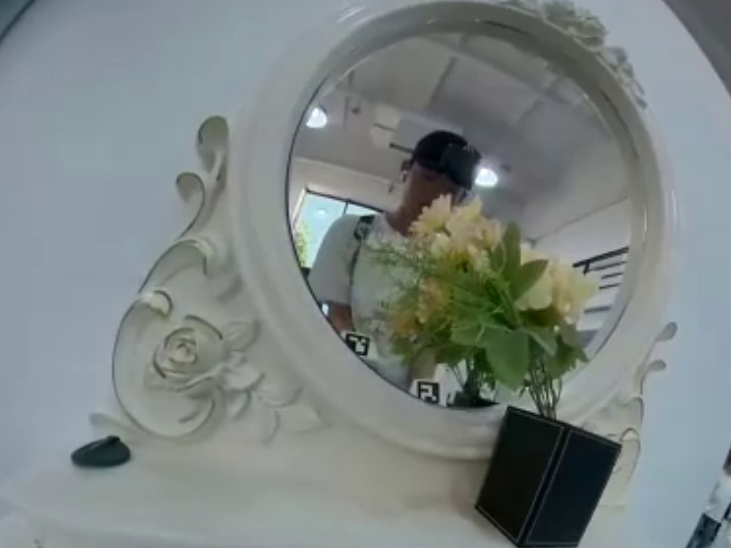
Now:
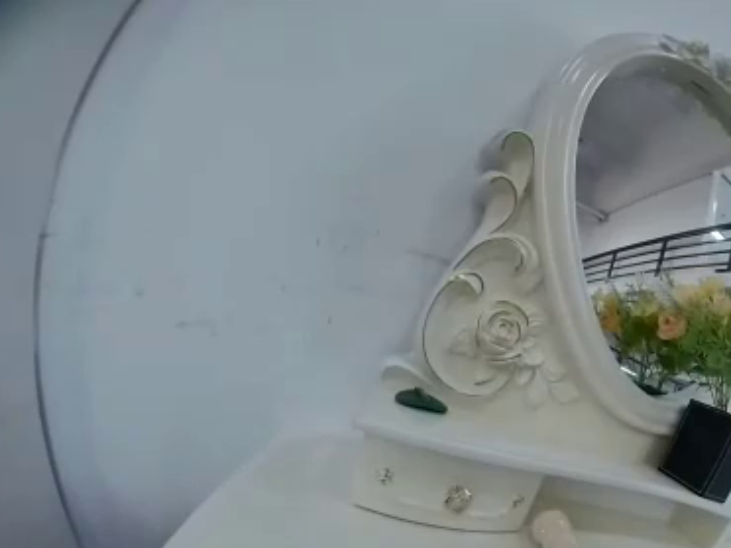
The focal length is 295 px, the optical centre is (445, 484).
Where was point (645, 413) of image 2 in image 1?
[437, 433]
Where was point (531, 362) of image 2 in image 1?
[240, 385]
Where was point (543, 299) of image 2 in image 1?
[244, 305]
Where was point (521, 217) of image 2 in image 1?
[216, 212]
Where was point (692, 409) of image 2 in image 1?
[509, 420]
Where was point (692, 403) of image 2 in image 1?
[510, 412]
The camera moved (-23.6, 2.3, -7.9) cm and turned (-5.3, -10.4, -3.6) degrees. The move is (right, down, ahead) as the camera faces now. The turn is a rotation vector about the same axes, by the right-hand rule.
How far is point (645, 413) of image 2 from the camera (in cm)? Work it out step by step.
Match in image 1: (437, 433)
Lens distortion: too large to triangulate
Estimated depth ~ 36.7 cm
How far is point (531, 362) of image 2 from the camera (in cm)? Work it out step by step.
Match in image 1: (240, 385)
Lens distortion: too large to triangulate
Estimated depth ~ 32.9 cm
